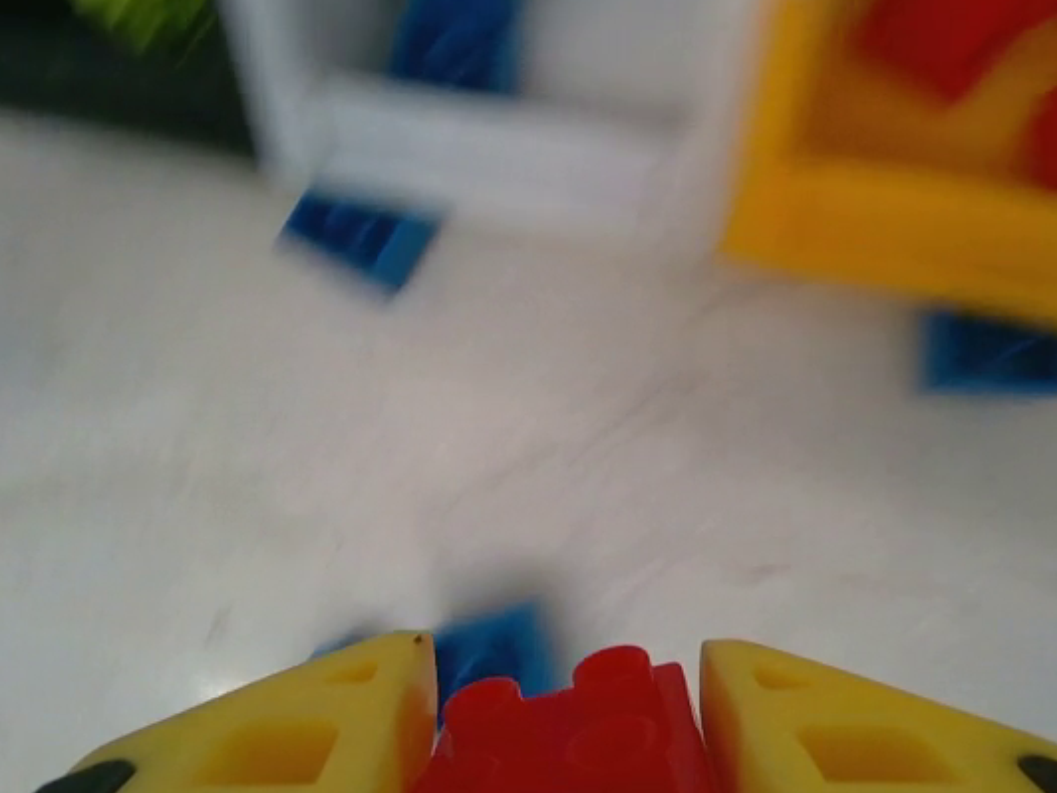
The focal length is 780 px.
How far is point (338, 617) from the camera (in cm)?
22.6
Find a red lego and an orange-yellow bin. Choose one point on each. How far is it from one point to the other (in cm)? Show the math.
Red lego: pixel (573, 762), depth ≈ 7.4 cm
Orange-yellow bin: pixel (966, 245), depth ≈ 16.7 cm
Difference across the image ≈ 10.9 cm
Depth difference = 16.7 - 7.4 = 9.3 cm
Total distance = √(difference across the image² + depth difference²) = √(10.9² + 9.3²) = 14.3 cm
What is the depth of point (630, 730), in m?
0.076
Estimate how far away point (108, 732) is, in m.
0.233
